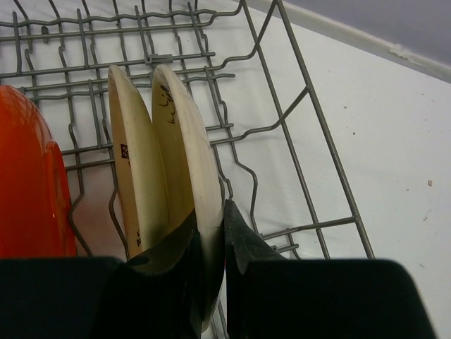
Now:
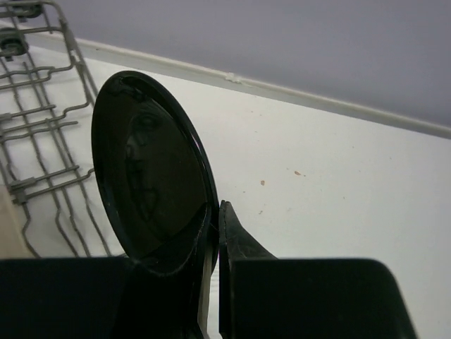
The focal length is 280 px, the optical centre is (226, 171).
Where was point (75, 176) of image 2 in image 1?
[227, 136]
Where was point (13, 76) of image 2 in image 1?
[175, 16]
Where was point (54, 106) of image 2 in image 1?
[214, 54]
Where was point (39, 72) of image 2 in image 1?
[201, 15]
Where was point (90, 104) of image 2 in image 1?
[247, 58]
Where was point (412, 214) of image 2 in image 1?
out of view
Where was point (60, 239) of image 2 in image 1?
hidden
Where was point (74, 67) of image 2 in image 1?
[233, 15]
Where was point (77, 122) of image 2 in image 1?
[234, 75]
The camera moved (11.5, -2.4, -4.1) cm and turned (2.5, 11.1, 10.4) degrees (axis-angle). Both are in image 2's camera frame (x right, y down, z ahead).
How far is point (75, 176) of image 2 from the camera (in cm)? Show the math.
In image 1: (227, 136)
Lens distortion: small
Without the rotation = (227, 136) rotated by (-2.5, -11.1, -10.4) degrees = (167, 153)
Parallax in x = 167 - 75 = 92 px
Pixels from centre = 167 - 226 = -59 px
Depth = (focal length * move right - pixels from centre * move ahead) / parallax = (280 * 11.5 - (-59) * (-4.1)) / 92 = (3220 - 241.9) / 92 = 2978.1 / 92 = 32.4 cm
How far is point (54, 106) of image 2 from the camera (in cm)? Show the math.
In image 1: (214, 54)
Lens distortion: small
Without the rotation = (214, 54) rotated by (-2.5, -11.1, -10.4) degrees = (139, 73)
Parallax in x = 139 - 54 = 85 px
Pixels from centre = 139 - 226 = -87 px
Depth = (focal length * move right - pixels from centre * move ahead) / parallax = (280 * 11.5 - (-87) * (-4.1)) / 85 = (3220 - 356.7) / 85 = 2863.3 / 85 = 33.7 cm
